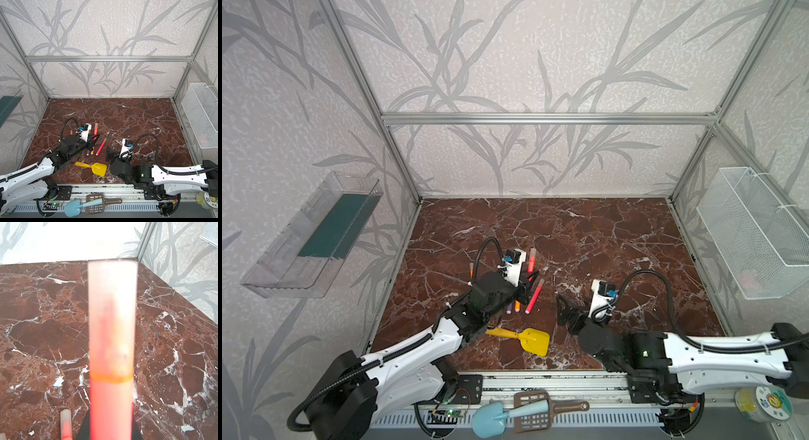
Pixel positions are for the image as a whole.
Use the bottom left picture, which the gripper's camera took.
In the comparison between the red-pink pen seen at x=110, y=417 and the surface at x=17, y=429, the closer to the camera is the red-pink pen seen at x=110, y=417.
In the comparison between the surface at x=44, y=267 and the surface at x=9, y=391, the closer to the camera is the surface at x=9, y=391.
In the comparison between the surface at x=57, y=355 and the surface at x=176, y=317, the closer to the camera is the surface at x=57, y=355.
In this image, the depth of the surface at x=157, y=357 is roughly 40 cm.
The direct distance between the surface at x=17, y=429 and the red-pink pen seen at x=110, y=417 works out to 24 cm.
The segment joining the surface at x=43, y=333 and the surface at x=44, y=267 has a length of 25 cm.
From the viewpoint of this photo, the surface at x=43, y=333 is 35 cm away.
